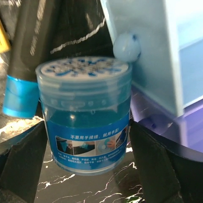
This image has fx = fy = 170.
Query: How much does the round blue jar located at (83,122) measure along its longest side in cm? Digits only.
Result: 8.8
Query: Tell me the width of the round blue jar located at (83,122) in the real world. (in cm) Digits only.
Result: 6.0
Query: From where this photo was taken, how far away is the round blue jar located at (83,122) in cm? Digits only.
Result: 10.0
